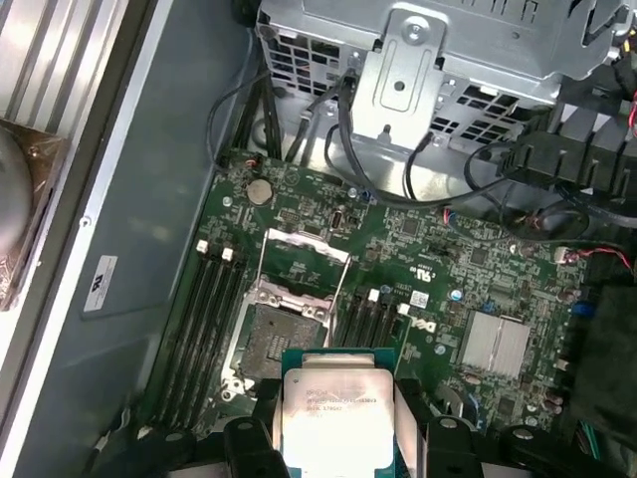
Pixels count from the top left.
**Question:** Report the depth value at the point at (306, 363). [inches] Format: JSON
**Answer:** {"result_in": 6}

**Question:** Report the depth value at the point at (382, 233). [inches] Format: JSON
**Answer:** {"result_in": 12}

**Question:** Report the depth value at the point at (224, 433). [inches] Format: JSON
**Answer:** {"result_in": 4}

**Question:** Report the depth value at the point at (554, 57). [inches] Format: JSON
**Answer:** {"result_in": 9}

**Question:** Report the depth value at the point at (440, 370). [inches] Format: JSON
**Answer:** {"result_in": 12}

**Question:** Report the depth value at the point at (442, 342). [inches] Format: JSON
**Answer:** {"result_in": 12}

